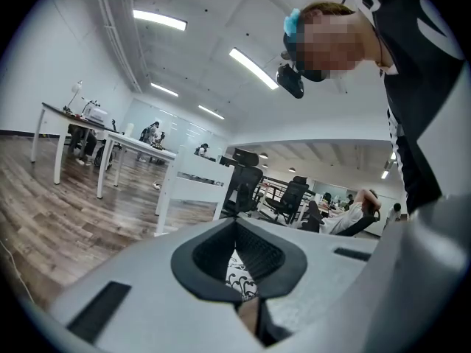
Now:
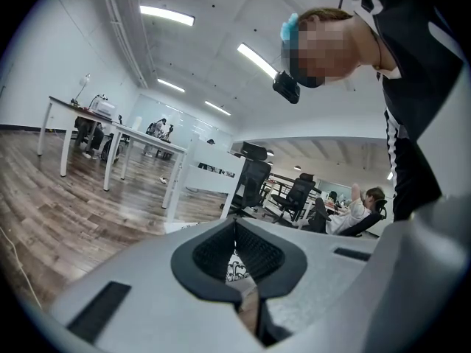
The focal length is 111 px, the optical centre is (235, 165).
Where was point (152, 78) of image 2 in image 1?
[146, 82]
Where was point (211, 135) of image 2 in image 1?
[206, 139]
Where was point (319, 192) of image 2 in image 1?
[313, 194]
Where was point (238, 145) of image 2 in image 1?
[232, 149]
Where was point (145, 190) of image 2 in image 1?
[138, 197]
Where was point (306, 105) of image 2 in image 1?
[300, 108]
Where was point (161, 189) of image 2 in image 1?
[154, 196]
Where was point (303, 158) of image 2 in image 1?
[297, 160]
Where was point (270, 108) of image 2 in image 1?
[263, 112]
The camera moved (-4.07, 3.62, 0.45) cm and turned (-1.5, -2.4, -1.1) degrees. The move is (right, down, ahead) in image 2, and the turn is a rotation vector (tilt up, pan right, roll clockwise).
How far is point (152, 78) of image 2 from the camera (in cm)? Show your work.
Same point in image 1: (146, 82)
Lens distortion: too large to triangulate
Depth by eye ≈ 356.7 cm
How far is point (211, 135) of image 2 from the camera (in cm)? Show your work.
Same point in image 1: (206, 139)
Lens distortion: small
Without the rotation = (206, 139) rotated by (1.5, 2.4, 1.1) degrees = (211, 136)
Shift in y = 136 − 135 = 1 px, too small to triangulate
Depth by eye ≈ 562.9 cm
